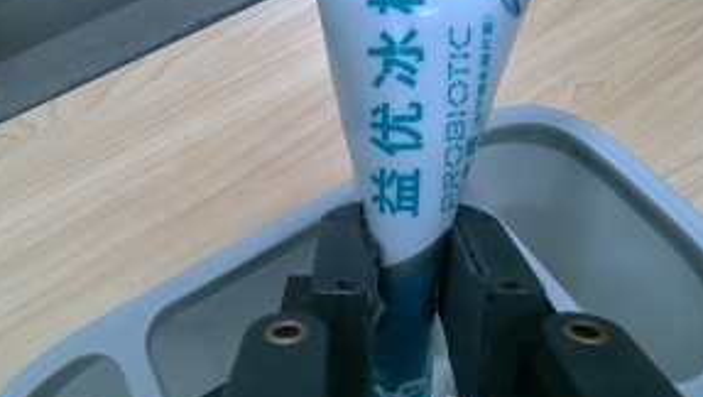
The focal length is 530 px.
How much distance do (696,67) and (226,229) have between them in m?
0.26

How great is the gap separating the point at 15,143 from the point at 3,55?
1.31 m

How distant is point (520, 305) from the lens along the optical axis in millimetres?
75

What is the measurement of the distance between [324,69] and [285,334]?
0.26 m

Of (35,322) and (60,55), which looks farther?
(60,55)

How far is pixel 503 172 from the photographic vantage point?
0.464 ft

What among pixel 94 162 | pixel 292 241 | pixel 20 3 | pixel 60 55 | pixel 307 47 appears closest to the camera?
pixel 292 241

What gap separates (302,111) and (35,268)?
0.15 m

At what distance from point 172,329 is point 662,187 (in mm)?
112

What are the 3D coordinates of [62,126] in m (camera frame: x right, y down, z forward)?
(-0.167, -0.041, 0.307)

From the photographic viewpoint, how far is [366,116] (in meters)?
0.08

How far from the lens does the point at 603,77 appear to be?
0.28m

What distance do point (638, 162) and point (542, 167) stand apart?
0.02 m

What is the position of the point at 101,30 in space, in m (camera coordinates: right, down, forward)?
(-0.641, -0.429, 1.373)

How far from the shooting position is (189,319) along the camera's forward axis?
117 millimetres

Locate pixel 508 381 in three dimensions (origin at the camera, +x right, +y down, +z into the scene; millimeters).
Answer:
(23, 27, 77)

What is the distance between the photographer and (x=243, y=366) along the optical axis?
0.06 metres

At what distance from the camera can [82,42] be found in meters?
1.35

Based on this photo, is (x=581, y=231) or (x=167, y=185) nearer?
(x=581, y=231)

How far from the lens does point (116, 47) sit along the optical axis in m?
1.33

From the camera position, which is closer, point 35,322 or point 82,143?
point 35,322

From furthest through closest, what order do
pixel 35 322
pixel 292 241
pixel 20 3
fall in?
pixel 20 3
pixel 35 322
pixel 292 241

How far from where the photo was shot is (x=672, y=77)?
0.28 metres
